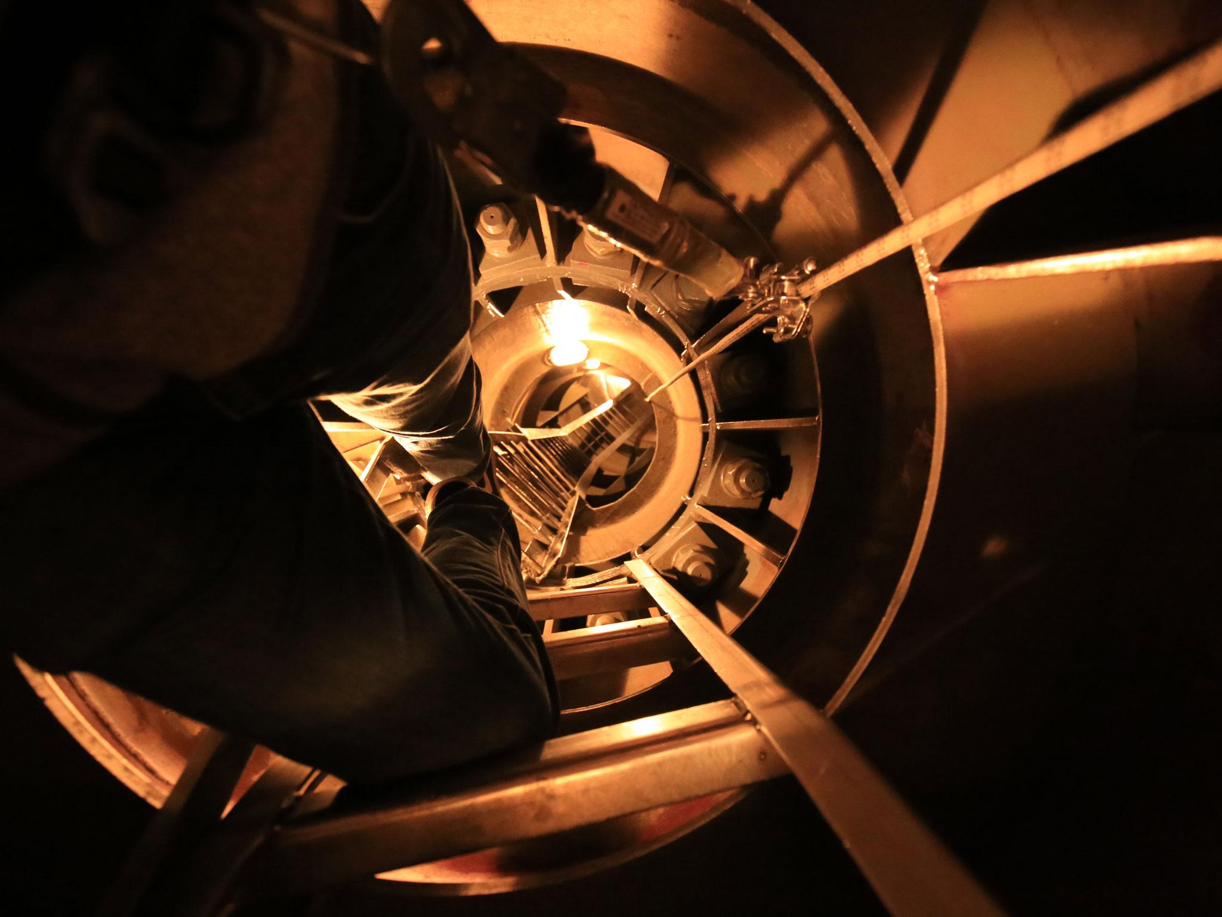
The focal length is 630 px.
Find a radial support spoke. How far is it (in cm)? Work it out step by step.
Position in the image: (767, 423)
Edges: (704, 427), (818, 421)
Apparent span = sqrt((818 - 704)**2 + (427 - 421)**2) = 114 px
Real span ~ 18.6 cm
Distance = focal length * real span / apparent span = 630 * 18.6 / 114 = 102.8 cm
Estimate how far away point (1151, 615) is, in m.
0.676
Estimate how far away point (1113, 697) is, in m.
0.702
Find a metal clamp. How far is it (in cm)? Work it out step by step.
Position in the image: (780, 297)
Edges: (754, 259), (797, 335)
Apparent span = sqrt((797 - 754)**2 + (335 - 259)**2) = 87 px
Real span ~ 10.6 cm
Distance = focal length * real span / apparent span = 630 * 10.6 / 87 = 76.8 cm
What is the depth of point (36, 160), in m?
0.370
